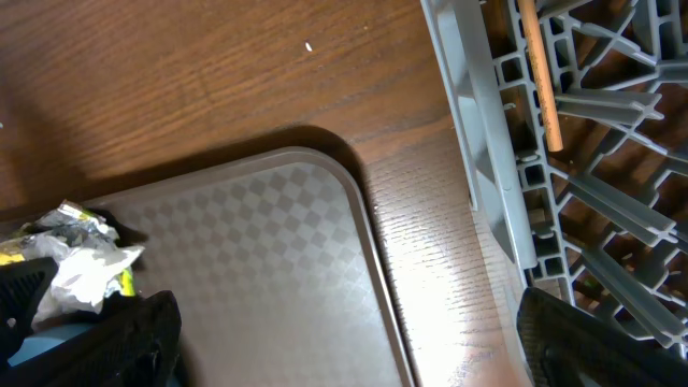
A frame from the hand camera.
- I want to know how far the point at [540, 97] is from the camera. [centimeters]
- 20.4 centimeters
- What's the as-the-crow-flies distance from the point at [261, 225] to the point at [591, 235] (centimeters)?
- 24.1 centimeters
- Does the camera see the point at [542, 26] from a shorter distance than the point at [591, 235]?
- yes
